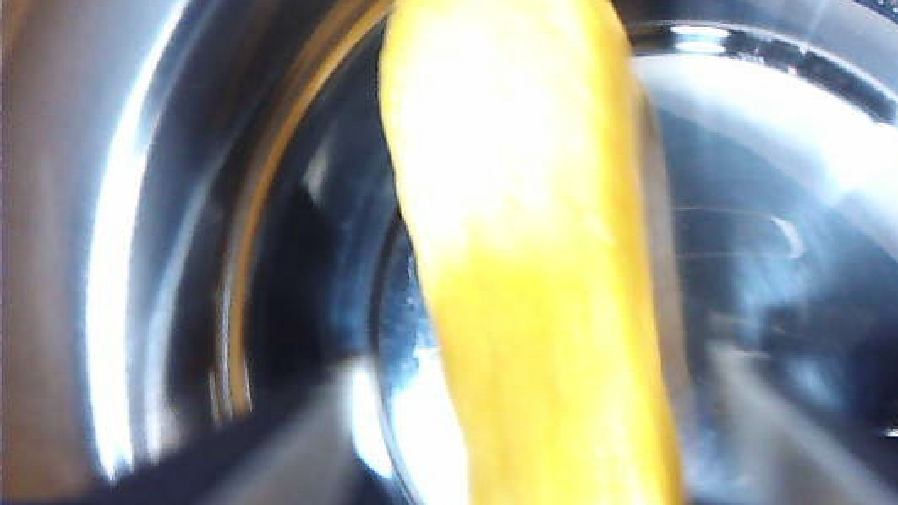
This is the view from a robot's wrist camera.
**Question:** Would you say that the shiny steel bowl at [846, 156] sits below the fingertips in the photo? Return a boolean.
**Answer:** false

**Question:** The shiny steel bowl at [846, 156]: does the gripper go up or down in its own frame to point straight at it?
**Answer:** up

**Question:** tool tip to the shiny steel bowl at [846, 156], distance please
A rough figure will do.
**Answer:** 3 inches

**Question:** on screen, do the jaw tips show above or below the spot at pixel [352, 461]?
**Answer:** above

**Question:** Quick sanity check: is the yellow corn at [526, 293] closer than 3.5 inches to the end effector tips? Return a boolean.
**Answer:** true

